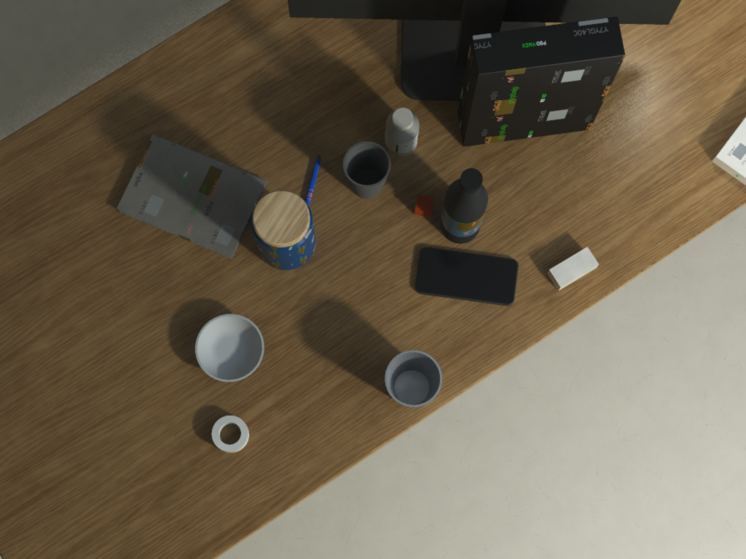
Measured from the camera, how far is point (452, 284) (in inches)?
80.38

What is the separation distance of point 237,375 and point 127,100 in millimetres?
461

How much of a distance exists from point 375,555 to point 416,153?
930 mm

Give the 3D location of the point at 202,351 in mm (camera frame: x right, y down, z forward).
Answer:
(-246, 104, 2011)

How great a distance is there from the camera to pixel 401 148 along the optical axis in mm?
2058

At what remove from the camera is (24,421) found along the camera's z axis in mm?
2003

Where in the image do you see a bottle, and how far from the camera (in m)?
(464, 207), 1.907 m

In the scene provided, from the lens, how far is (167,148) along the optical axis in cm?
208.4

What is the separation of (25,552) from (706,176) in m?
1.135

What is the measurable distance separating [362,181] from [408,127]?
126mm

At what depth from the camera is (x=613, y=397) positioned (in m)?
2.748

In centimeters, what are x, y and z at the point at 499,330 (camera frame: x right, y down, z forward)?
(18.5, 7.5, 203.5)

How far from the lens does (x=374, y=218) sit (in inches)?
81.56

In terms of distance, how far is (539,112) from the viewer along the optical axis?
1989 millimetres

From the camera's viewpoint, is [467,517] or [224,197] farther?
[467,517]

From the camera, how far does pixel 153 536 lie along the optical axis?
1967mm

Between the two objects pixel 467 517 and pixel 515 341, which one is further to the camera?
pixel 467 517
